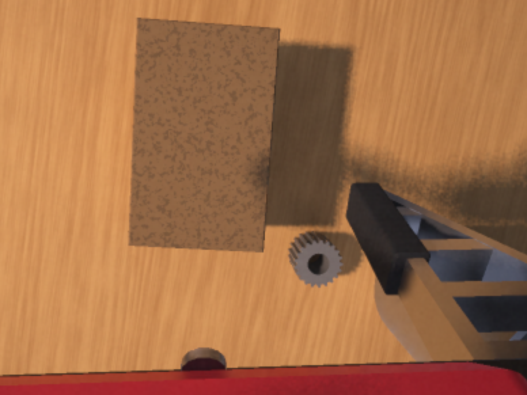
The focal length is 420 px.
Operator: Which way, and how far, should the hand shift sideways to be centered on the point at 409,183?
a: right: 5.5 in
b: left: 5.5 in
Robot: a
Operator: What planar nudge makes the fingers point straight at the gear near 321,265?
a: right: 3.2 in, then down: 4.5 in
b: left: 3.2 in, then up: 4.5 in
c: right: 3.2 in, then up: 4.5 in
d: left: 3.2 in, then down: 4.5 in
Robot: a
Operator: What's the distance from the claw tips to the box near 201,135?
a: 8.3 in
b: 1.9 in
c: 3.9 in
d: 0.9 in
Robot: c
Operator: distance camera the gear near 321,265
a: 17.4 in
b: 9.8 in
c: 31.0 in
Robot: b
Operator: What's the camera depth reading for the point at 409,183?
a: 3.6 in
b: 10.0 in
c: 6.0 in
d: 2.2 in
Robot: b
